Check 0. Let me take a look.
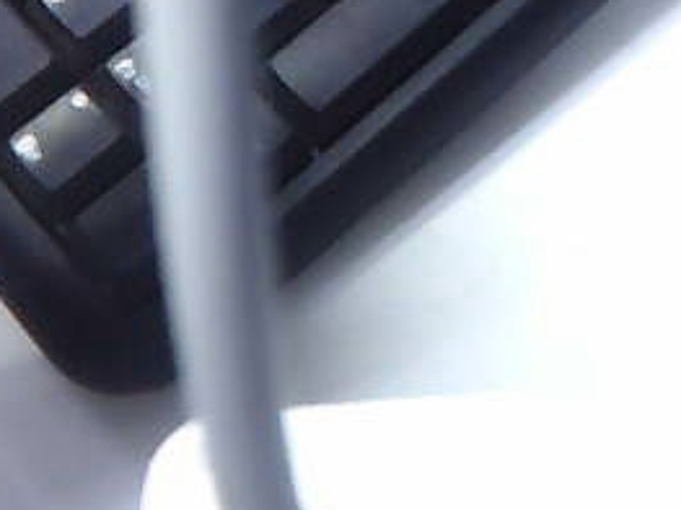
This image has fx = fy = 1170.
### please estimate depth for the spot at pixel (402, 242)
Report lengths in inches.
8.3 inches

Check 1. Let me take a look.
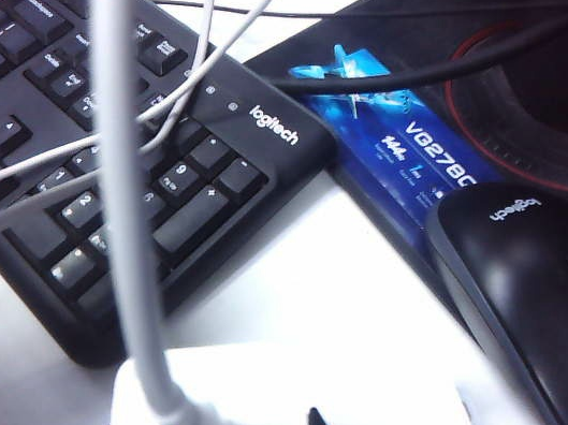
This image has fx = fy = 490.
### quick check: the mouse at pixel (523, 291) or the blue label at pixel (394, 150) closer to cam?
the mouse

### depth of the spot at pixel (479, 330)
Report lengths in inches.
7.6 inches

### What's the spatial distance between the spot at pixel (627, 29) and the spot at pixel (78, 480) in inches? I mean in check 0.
4.9 inches

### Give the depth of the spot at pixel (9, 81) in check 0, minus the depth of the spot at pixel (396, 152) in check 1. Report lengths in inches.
-1.3 inches

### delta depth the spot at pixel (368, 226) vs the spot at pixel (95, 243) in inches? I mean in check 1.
1.3 inches

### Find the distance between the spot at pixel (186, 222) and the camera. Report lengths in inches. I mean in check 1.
8.5 inches

